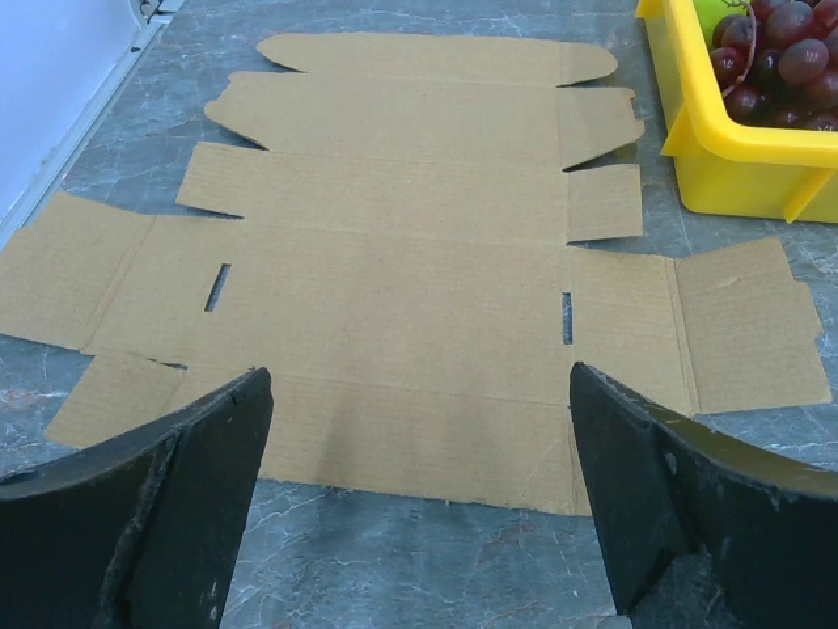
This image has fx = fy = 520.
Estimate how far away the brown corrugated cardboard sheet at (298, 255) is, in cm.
25.7
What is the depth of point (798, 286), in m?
0.23
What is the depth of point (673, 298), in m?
0.26
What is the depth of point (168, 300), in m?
0.26
